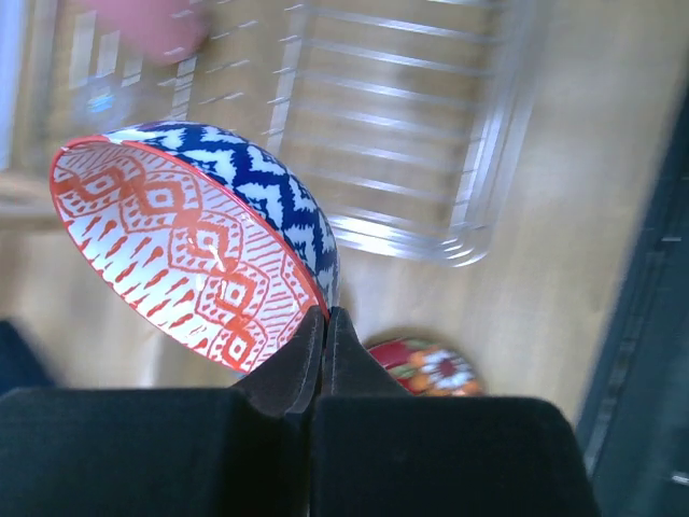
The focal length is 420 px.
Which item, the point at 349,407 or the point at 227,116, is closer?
the point at 349,407

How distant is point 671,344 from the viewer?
0.408 meters

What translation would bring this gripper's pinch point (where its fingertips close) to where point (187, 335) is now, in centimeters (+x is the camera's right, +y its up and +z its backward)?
(-6.6, -1.4, -4.1)

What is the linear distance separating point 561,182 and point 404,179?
0.503 ft

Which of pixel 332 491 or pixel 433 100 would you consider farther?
pixel 433 100

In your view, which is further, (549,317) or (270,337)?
(549,317)

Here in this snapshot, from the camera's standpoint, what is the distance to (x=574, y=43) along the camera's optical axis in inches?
15.63

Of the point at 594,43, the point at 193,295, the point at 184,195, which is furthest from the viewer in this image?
the point at 594,43

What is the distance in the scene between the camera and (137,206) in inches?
6.46

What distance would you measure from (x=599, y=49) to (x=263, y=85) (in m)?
0.332

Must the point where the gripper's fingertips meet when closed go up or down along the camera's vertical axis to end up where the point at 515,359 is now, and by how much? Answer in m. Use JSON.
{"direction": "down", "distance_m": 0.080}

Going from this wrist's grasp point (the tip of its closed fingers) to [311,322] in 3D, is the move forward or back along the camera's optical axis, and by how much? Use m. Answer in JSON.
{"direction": "back", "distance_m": 0.023}

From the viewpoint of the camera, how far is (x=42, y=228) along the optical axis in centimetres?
36.9

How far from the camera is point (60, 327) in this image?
0.504m

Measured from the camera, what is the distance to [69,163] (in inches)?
5.41

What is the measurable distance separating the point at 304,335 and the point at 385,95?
1.217 ft

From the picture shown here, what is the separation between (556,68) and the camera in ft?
1.317

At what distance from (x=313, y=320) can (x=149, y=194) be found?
8.7cm

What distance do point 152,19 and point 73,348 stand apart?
381 mm

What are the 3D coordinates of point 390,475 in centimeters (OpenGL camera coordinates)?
(0.3, -1.5, -3.0)

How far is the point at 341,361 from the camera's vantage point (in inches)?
3.73

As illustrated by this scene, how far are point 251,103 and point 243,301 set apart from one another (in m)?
0.325

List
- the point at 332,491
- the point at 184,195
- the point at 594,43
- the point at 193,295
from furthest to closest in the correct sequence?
the point at 594,43 → the point at 193,295 → the point at 184,195 → the point at 332,491

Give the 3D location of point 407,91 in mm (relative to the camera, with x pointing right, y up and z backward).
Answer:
(61, 174, -424)

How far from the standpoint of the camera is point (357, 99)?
432 mm

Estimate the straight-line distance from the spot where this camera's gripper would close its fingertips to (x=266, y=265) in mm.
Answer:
48

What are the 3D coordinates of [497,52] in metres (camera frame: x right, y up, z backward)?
(0.147, 0.206, -0.408)
